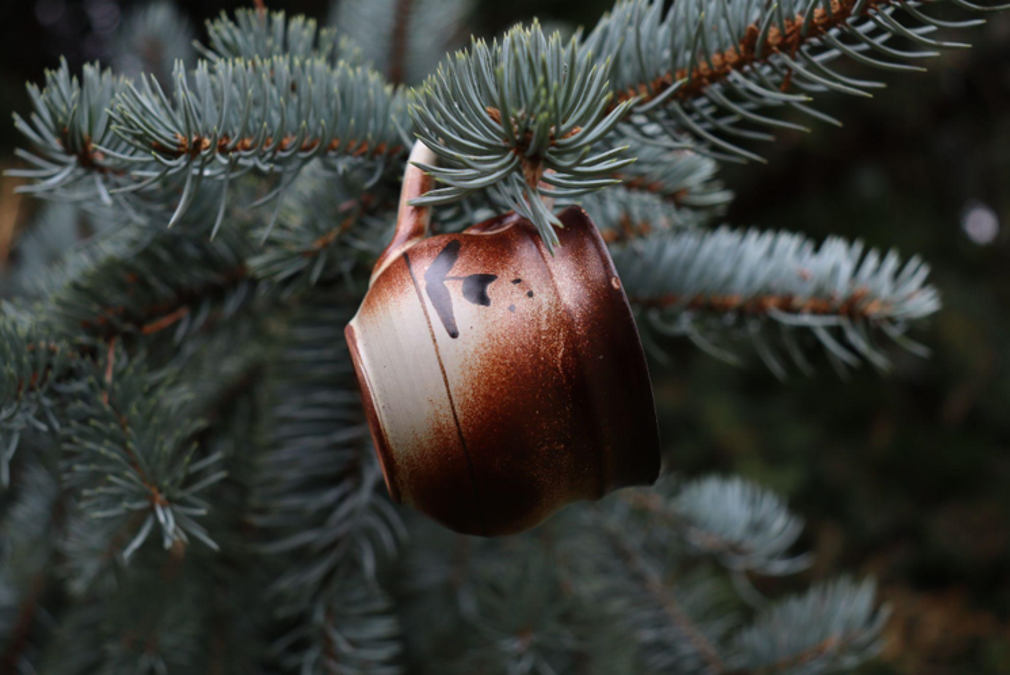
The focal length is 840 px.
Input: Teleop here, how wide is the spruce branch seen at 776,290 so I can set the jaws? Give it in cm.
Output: 4.0
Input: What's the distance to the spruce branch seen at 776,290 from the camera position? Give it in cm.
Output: 24.7
